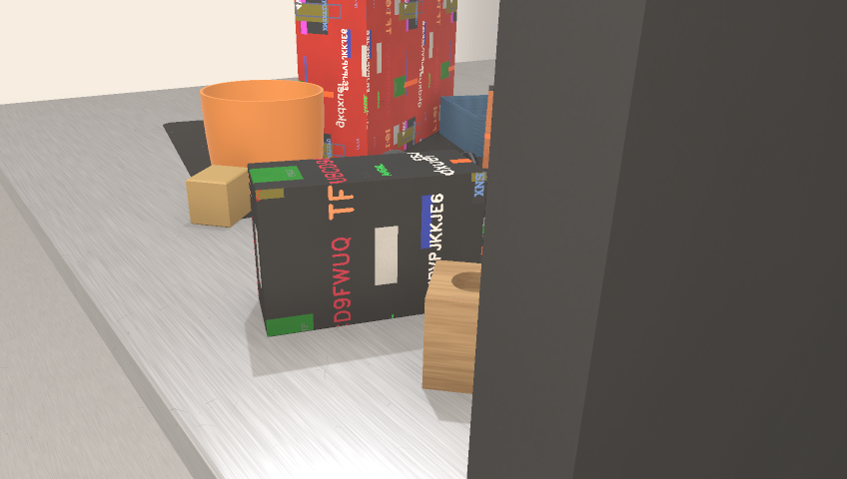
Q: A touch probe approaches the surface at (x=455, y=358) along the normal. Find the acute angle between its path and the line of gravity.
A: 90 degrees
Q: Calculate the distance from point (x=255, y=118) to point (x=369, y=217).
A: 22.8 cm
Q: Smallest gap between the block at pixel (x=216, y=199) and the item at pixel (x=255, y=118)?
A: 1.2 cm
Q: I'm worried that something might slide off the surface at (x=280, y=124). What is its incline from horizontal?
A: 88 degrees
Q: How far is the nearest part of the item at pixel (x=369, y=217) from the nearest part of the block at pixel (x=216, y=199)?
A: 12.8 cm
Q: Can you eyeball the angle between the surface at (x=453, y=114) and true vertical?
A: 0 degrees
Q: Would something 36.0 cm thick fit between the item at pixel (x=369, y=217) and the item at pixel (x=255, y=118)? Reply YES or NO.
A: NO
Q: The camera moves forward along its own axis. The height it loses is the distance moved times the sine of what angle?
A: 23 degrees
